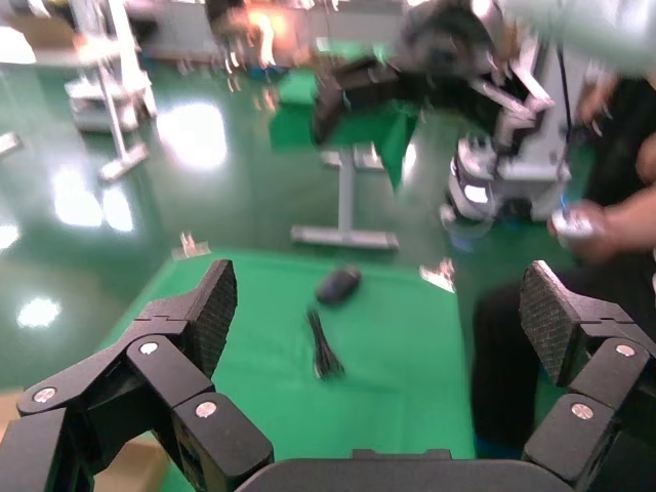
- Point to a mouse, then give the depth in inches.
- (337,284), 30.7 inches
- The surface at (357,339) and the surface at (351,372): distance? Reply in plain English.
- From the surface at (357,339) to the surface at (351,372) it is 2.5 inches.
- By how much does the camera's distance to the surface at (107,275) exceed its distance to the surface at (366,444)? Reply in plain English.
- The distance from the camera to the surface at (107,275) minus the distance to the surface at (366,444) comes out to 55.2 inches.
